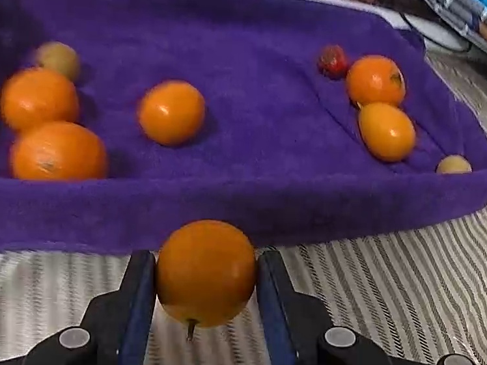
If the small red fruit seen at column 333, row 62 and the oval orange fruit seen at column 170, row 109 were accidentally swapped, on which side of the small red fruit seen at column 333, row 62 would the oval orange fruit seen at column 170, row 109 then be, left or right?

right

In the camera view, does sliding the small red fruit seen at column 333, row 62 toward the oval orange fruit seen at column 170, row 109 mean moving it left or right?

left

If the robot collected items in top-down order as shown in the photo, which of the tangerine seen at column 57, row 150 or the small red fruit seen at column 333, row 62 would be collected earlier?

the small red fruit

